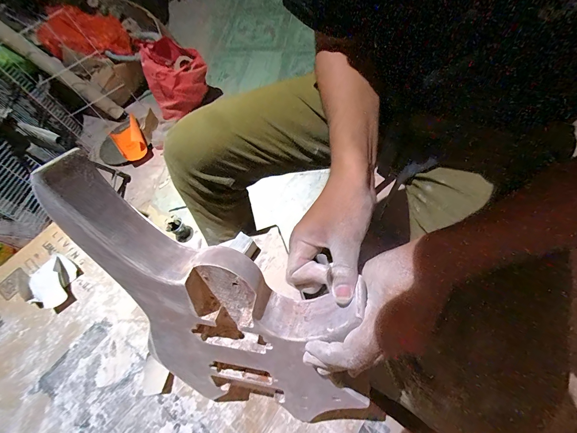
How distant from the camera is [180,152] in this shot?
42.9 cm

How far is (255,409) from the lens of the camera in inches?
17.15

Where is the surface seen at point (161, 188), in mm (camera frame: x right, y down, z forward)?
(-526, -115, 1170)

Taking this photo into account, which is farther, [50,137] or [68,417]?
[50,137]

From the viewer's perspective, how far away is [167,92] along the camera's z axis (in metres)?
1.25

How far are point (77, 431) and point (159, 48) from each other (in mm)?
1286

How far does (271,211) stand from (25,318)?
724mm

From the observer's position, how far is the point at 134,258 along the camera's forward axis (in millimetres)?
234

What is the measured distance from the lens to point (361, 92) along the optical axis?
0.33 m

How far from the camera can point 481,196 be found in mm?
332

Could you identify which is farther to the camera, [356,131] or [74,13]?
[74,13]

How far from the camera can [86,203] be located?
217 mm

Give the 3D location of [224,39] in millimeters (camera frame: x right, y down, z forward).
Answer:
(-361, -997, 1590)

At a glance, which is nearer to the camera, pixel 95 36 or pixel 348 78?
pixel 348 78

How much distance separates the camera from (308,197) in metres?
1.08

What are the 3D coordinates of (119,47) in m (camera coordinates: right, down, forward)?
(-0.781, -0.781, 1.301)

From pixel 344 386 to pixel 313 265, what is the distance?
0.15 meters

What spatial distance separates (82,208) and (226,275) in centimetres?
12.2

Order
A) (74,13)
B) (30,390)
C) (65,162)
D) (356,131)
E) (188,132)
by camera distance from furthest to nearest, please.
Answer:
(74,13) → (30,390) → (188,132) → (356,131) → (65,162)

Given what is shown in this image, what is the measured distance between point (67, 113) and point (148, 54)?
44.1cm

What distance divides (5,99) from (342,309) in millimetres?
1357

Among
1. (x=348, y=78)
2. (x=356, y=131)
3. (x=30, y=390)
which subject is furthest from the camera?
(x=30, y=390)

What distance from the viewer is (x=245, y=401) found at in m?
0.44
